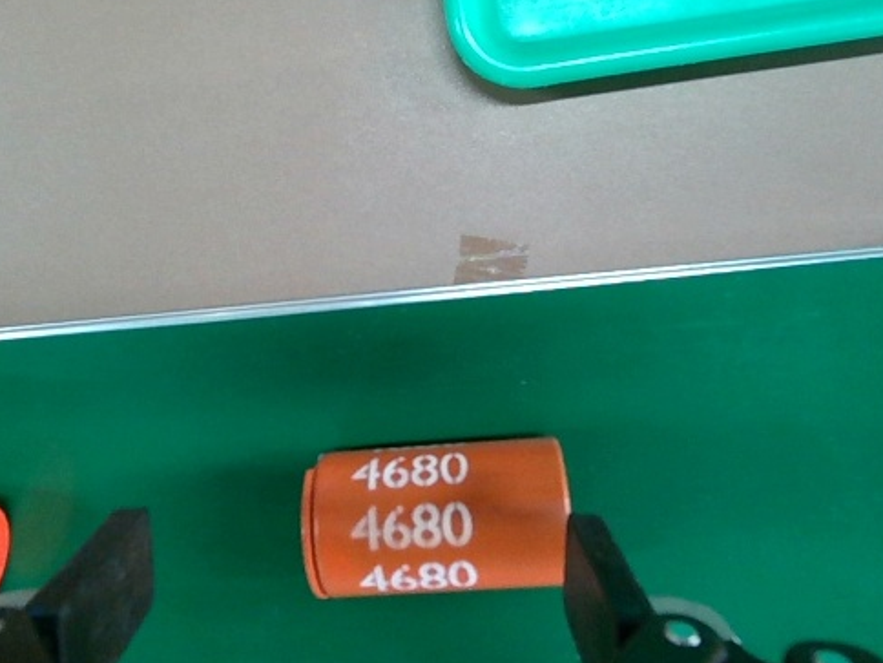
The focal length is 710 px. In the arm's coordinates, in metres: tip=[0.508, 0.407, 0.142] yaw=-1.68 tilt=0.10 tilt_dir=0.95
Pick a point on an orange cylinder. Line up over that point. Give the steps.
Orange cylinder: pixel (436, 517)
Where the gripper would land: (395, 442)
Offset right in the picture ≈ 0.014 m
Offset up in the picture ≈ -0.017 m
Picture right, in the arm's axes = (cos(yaw), sin(yaw)) = (cos(-1.68), sin(-1.68)) = (-0.109, -0.994)
Picture up, in the arm's axes = (-sin(yaw), cos(yaw)) = (0.994, -0.109)
Move = offset right × picture right + offset up × picture up = 0.014 × (-0.109, -0.994) + (-0.017) × (0.994, -0.109) = (-0.018, -0.012) m
Goal = tip + move = (0.508, 0.407) + (-0.018, -0.012) = (0.490, 0.395) m
Length of the move = √((-0.018)² + (-0.012)²) = 0.022 m
Lined up already (within 0.02 m)? 0.022 ≥ 0.02, so no
